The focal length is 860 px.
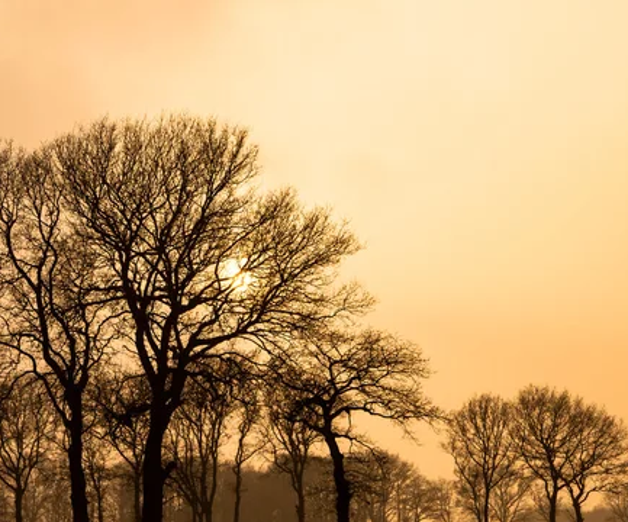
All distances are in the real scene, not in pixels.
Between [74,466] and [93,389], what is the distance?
36.5ft

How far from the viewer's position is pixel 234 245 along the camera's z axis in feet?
140

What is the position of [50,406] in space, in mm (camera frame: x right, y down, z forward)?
(-19654, 10854, 64568)

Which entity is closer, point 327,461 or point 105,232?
point 105,232

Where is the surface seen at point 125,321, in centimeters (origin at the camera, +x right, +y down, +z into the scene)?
(-954, 304, 4376)

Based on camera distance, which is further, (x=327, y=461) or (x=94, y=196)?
(x=327, y=461)

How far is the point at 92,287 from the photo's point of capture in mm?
41048

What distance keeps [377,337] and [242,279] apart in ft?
25.1

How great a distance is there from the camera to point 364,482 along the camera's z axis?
2022 inches

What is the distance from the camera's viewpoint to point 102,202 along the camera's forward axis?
137 ft

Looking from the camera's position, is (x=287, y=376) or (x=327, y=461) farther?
(x=327, y=461)

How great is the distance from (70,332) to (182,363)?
5633mm

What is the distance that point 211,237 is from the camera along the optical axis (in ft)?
139

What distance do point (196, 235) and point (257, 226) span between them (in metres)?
3.01

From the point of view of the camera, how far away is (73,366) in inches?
1673

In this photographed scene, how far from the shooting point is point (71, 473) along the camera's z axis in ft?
141

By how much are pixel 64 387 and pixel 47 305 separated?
4.21 meters

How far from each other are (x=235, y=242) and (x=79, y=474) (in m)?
13.6

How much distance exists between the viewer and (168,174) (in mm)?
41819

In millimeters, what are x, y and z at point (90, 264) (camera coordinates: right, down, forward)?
(-10819, 174, 41920)

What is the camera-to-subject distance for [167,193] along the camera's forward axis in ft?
138
